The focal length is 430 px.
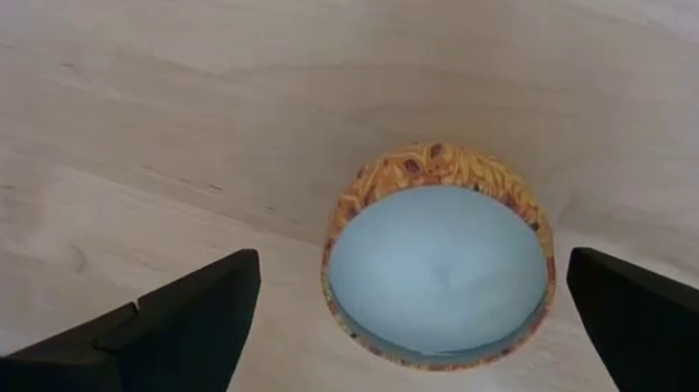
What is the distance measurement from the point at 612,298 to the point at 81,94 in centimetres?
16.2

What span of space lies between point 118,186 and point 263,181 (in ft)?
0.178

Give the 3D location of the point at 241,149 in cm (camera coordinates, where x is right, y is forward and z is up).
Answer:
(-3.5, 14.2, 1.5)

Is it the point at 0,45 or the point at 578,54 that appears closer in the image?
the point at 578,54

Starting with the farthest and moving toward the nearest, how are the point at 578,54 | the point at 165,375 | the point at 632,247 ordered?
the point at 632,247 > the point at 578,54 > the point at 165,375

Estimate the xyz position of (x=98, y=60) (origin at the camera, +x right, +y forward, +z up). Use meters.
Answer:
(-0.078, 0.137, 0.043)

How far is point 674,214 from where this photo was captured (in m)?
0.127

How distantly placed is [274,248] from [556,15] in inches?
4.56

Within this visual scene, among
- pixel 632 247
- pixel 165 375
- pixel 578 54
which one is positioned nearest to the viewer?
pixel 165 375

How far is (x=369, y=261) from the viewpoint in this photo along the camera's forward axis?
109 mm

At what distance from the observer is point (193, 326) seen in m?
0.078

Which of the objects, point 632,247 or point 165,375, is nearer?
point 165,375

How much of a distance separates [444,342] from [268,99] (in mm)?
87

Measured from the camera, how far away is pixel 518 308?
10.7 centimetres

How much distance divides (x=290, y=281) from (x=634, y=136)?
12.3 centimetres

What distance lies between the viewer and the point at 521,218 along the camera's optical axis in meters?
0.102

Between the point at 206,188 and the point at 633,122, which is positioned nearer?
the point at 633,122

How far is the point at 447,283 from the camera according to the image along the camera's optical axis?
107mm

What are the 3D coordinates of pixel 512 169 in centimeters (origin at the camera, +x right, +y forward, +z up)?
(5.0, 13.0, 0.8)

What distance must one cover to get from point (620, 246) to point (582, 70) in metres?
0.060

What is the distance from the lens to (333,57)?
12.5cm

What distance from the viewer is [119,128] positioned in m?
0.146

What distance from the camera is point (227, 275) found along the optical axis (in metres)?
0.090
